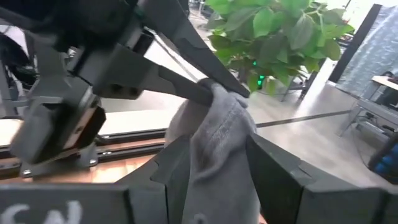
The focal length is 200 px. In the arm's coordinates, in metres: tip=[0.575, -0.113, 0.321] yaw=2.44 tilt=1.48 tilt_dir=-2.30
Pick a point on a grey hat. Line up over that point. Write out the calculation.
Grey hat: pixel (214, 140)
Where the gripper would land: (206, 179)
Error right in the image ~ 0.000 m
Error up in the image ~ 0.011 m
Image right, in the arm's axes = (cos(yaw), sin(yaw)) = (cos(2.44), sin(2.44)) = (-0.764, 0.645)
Image up, in the arm's axes = (-sin(yaw), cos(yaw)) = (-0.645, -0.764)
Move = error right * image right + error up * image up = 0.000 * (-0.764, 0.645) + 0.011 * (-0.645, -0.764) = (-0.007, -0.008) m
New position = tip + move = (0.575, -0.113) + (-0.007, -0.008) = (0.568, -0.121) m
Length of the move = sqrt((-0.007)**2 + (-0.008)**2) = 0.011 m
Already lined up (within 0.02 m)? 0.011 < 0.02, so yes
